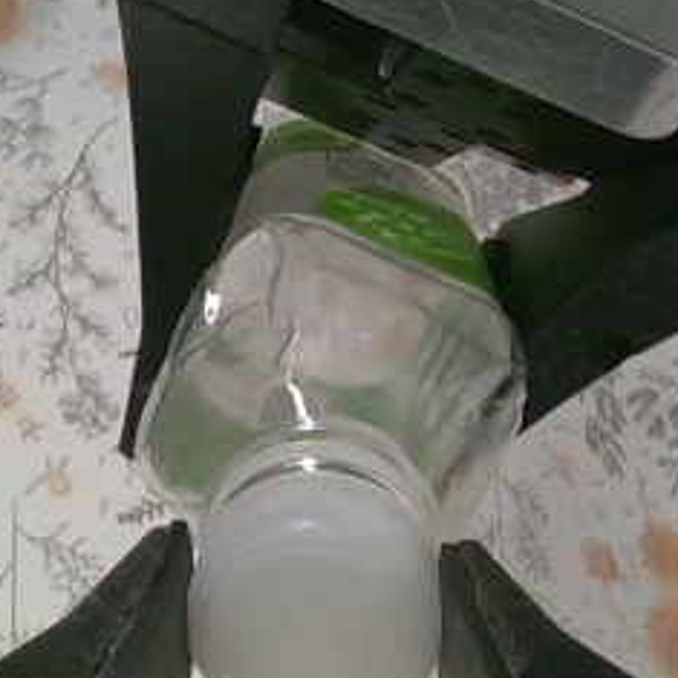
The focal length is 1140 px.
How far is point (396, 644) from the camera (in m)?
0.142
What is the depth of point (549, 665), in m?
0.099
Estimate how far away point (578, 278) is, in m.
0.180
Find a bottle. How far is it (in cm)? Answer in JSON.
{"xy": [336, 405], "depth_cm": 17.0}
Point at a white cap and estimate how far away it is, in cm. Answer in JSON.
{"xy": [315, 595], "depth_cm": 13.8}
